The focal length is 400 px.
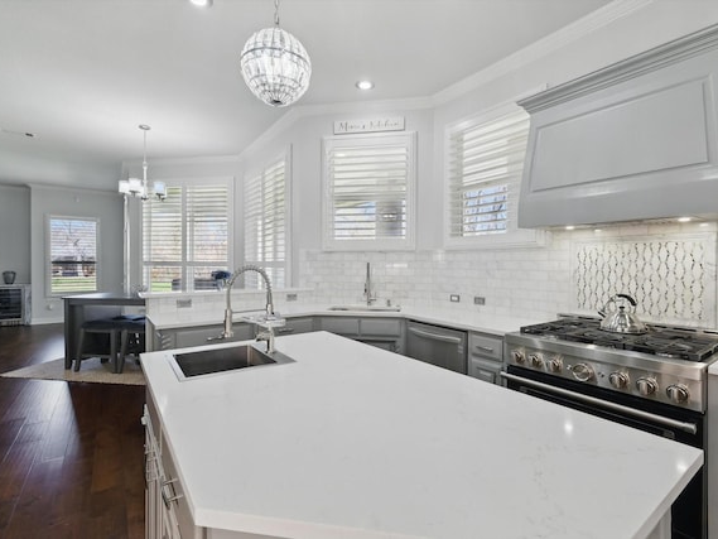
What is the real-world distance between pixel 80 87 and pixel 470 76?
349cm

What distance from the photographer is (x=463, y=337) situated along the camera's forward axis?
2673 mm

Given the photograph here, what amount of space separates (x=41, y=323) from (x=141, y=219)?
165 inches

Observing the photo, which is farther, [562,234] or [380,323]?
[380,323]

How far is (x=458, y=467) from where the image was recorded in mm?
769

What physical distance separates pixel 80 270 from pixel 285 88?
9.06 metres

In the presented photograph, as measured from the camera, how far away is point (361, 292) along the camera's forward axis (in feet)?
12.8

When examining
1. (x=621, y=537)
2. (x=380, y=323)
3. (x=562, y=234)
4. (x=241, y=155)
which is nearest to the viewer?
(x=621, y=537)

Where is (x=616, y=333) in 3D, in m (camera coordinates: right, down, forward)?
(1.37, 0.34, 2.11)

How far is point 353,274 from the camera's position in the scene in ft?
12.8

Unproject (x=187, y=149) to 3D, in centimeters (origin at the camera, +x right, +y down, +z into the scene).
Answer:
(-243, -170, 571)

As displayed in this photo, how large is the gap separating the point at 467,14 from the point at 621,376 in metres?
2.28

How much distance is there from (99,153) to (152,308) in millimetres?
3927

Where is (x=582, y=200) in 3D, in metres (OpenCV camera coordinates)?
(1.22, -0.38, 2.18)

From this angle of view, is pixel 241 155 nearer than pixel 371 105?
No

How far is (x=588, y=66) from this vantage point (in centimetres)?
259

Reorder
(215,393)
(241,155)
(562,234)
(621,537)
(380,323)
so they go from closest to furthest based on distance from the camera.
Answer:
(621,537) < (215,393) < (562,234) < (380,323) < (241,155)

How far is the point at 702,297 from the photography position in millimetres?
2091

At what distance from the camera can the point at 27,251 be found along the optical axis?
27.8ft

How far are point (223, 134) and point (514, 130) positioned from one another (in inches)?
140

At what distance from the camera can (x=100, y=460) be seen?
2.65 meters

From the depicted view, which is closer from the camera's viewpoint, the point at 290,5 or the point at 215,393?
the point at 215,393

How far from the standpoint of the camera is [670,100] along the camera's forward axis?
1.88 metres
